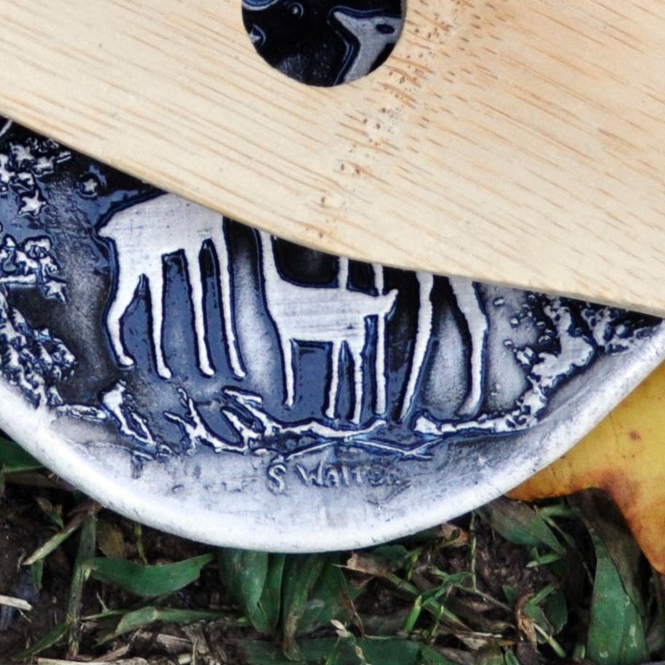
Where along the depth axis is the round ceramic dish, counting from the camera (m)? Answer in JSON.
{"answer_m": 0.264}

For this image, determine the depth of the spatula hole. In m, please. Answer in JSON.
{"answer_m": 0.267}

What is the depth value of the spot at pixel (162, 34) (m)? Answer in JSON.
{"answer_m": 0.237}

